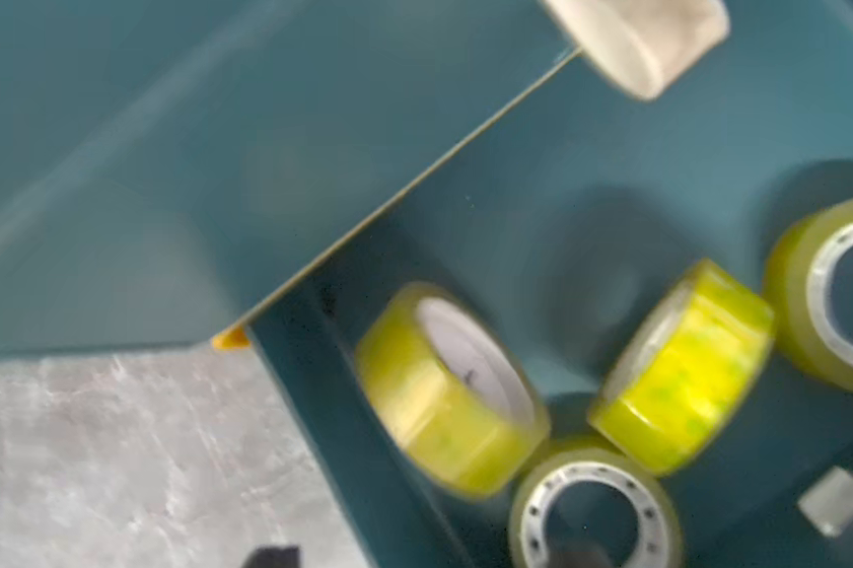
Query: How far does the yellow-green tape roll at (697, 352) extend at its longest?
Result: 1.8 inches.
